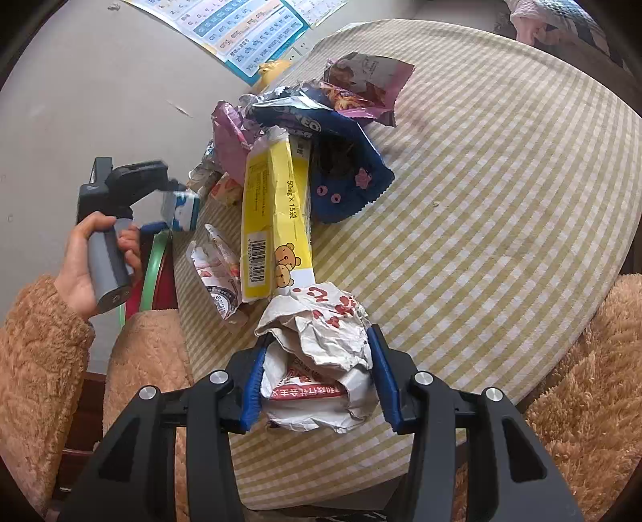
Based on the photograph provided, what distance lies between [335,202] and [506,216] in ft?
0.371

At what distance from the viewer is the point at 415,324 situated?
0.127 metres

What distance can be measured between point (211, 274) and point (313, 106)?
0.162 meters

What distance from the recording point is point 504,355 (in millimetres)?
94

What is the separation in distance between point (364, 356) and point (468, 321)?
0.205ft

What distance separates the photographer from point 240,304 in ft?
0.674

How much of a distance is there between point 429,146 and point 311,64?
0.981ft

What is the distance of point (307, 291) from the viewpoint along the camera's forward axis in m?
0.116

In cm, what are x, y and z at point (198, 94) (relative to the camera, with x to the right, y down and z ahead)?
(-33.8, -48.5, 48.6)

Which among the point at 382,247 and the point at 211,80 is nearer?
the point at 382,247

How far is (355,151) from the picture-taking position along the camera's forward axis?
150 mm

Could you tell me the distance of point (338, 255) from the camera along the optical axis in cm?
17.0

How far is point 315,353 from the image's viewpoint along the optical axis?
3.53 inches

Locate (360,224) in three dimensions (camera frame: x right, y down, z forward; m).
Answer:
(0.027, -0.032, 0.167)

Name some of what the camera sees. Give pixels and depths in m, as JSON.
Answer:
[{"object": "small torn packet", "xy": [216, 278], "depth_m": 0.206}, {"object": "yellow box", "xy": [277, 209], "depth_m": 0.145}, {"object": "blue snack bag", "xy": [345, 180], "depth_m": 0.159}]

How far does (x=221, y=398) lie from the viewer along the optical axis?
0.070 metres

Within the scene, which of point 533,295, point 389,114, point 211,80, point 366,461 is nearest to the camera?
point 533,295

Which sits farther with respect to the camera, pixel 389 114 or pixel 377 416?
pixel 389 114
